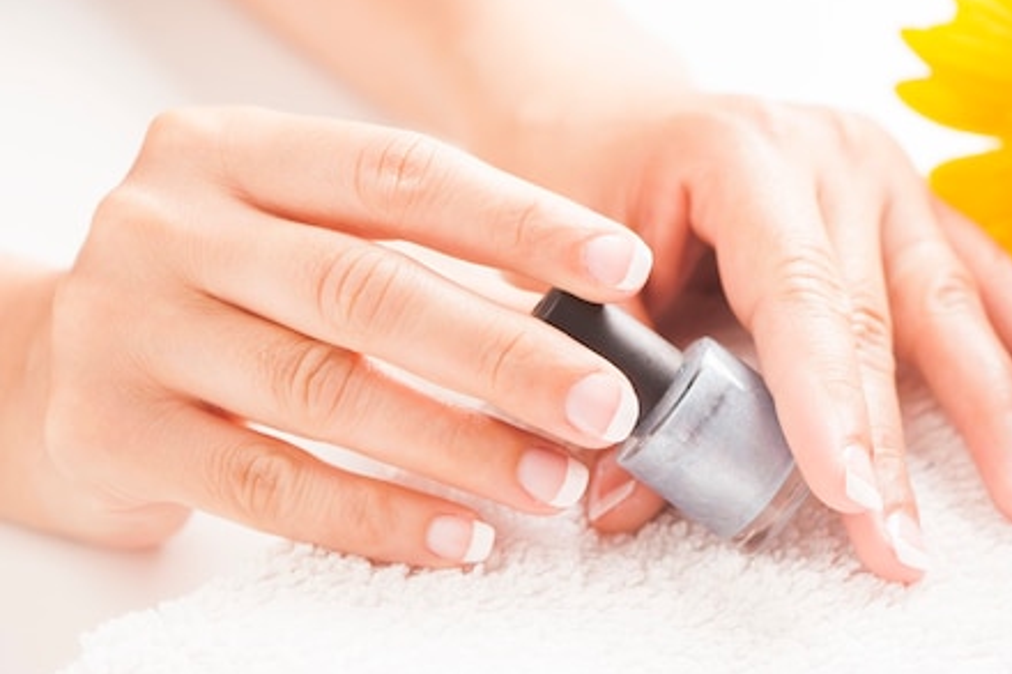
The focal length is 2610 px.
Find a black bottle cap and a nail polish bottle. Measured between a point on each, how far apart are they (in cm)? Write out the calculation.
Black bottle cap: pixel (617, 343), depth ≈ 48.7 cm
Nail polish bottle: pixel (693, 424), depth ≈ 48.8 cm
Gap across the image ≈ 2.1 cm
Depth gap = 48.8 − 48.7 = 0.1 cm
Straight-line distance = √(gap across the image² + depth gap²) = √(2.1² + 0.1²) = 2.1 cm
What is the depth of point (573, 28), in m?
0.691
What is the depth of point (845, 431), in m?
0.500
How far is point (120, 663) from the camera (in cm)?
46.4
